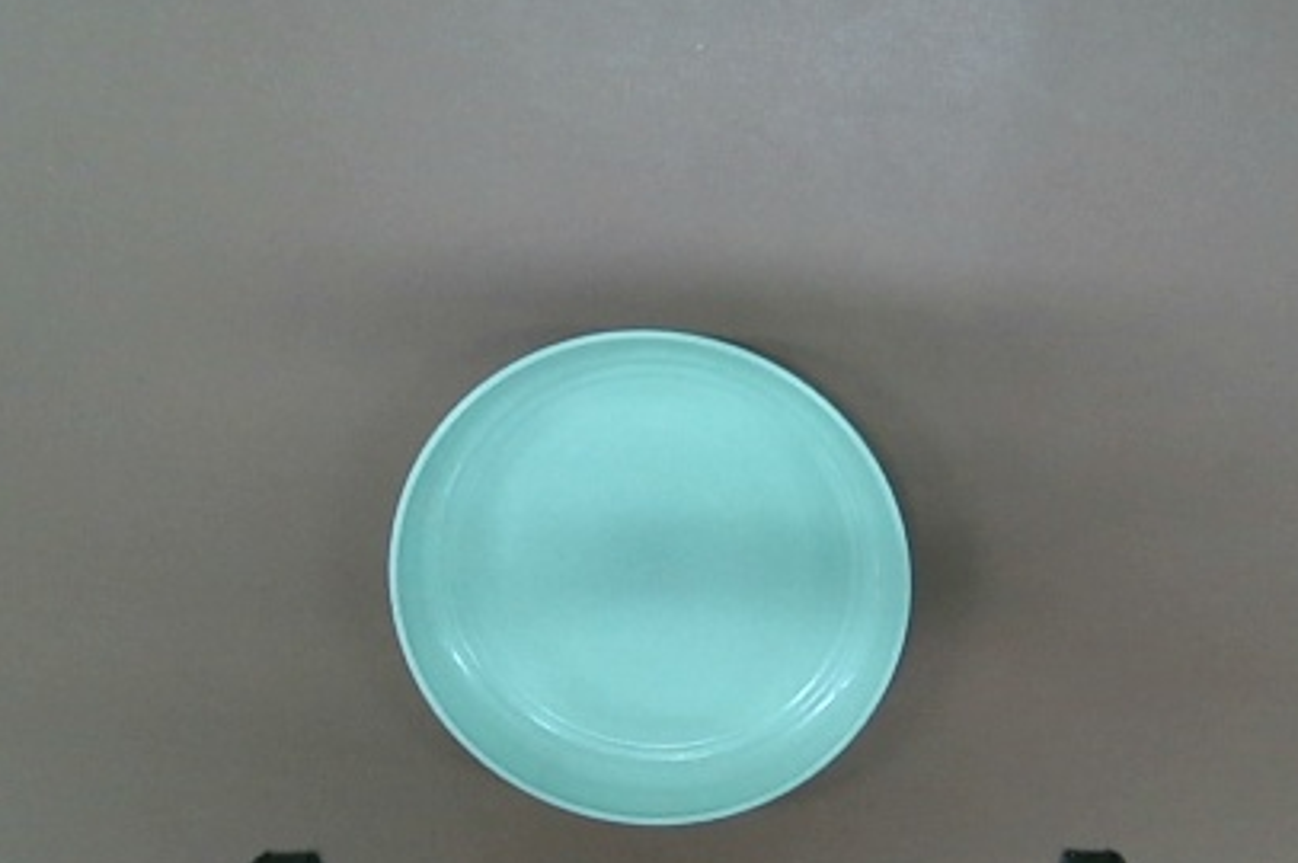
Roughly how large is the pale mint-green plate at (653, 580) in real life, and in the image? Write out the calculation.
Real size ≈ 19.8 cm
Edges: (391, 576), (909, 576)
Size in the image = 909 - 391 = 518 px
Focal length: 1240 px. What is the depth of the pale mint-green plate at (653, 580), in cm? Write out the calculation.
Depth = focal length × real size / size in the image = 1240 × 19.8 / 518 = 47.4 cm
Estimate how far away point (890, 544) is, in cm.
46.9
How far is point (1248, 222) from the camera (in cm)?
46.3
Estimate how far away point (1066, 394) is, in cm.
47.8
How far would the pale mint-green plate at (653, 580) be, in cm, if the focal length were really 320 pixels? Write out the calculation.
Depth = focal length × real size / size in the image = 320 × 19.8 / 518 = 12.2 cm
